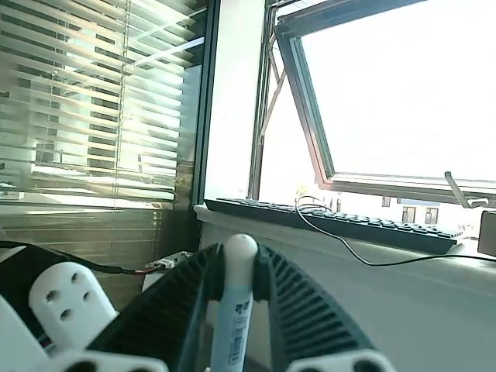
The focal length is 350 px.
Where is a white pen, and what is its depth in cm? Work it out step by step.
Location: (234, 309)
Opposite edges: (220, 302), (251, 305)
Span in the image = √((251 - 220)² + (305 - 302)²) = 31 px
Actual span ≈ 1.2 cm
Depth = focal length · actual span / span in the image = 350 · 1.2 / 31 = 13.5 cm
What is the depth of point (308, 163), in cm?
109.9
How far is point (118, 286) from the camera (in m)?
0.718
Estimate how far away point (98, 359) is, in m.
0.069
